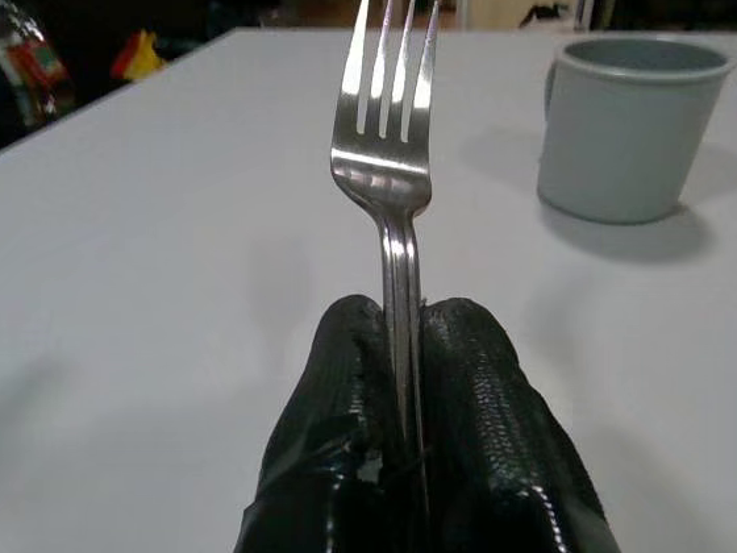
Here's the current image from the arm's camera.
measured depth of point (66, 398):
217 millimetres
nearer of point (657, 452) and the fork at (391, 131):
The fork at (391, 131)
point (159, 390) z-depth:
218 millimetres
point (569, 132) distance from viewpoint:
287 millimetres
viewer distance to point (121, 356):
234 millimetres
